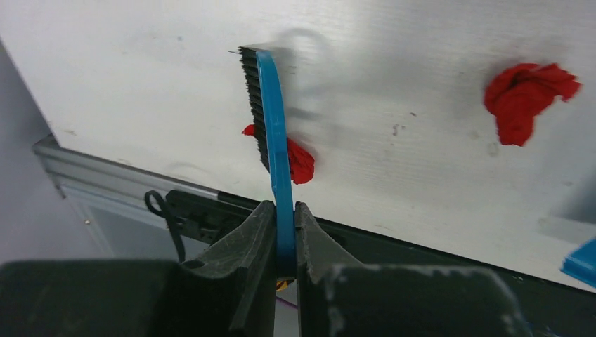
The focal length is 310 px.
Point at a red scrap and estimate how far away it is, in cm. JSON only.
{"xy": [524, 89], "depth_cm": 15.0}
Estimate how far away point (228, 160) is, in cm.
28.4
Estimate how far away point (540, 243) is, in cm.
22.9
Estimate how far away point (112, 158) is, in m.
0.34
